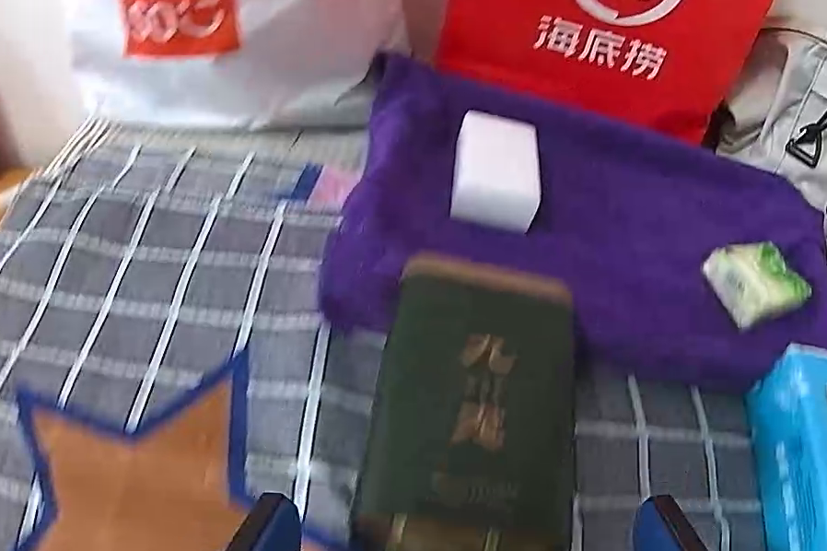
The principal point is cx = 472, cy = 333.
Q1. Determine the 3D coordinates of the small green-white pack in the camera frame, defined as x right, y down, z forward, and express them in cm.
A1. (19.2, -5.6, 34.1)

